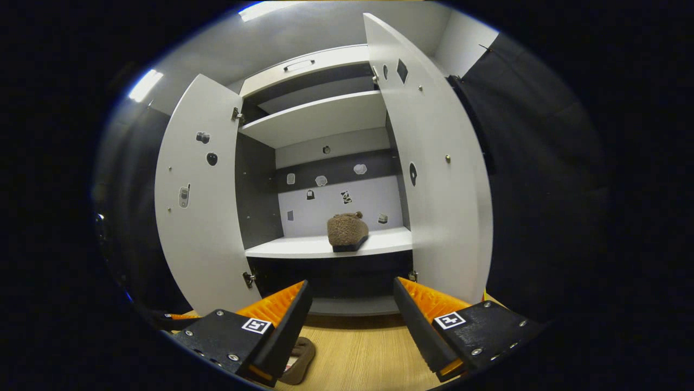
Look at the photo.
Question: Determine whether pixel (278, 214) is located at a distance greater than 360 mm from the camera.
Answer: Yes

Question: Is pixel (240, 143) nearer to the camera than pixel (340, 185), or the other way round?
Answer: Pixel (240, 143)

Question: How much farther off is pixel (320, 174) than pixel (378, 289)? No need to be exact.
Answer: 181 mm

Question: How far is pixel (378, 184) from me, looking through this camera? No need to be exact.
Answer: 694 mm

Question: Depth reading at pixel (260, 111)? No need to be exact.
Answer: 555 mm

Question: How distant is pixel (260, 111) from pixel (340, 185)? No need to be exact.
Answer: 502 mm

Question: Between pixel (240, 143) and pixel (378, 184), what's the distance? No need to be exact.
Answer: 549 mm

